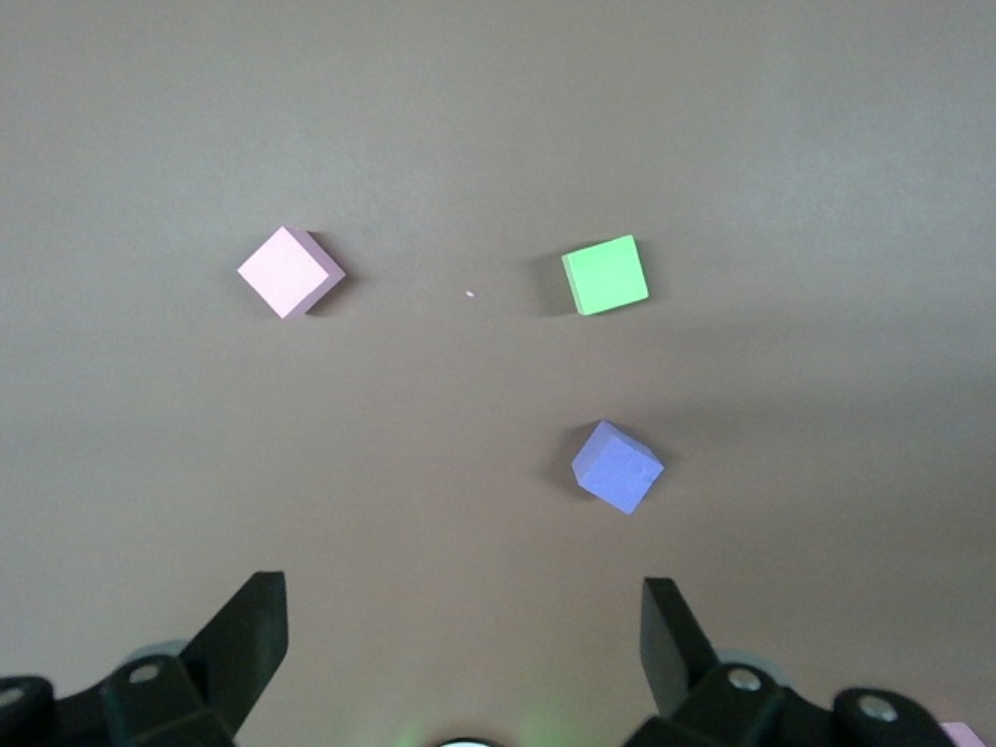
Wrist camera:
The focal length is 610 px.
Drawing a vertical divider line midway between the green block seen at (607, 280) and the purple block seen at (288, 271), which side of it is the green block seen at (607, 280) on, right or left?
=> right
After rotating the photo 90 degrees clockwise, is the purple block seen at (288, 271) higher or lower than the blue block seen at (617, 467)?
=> higher
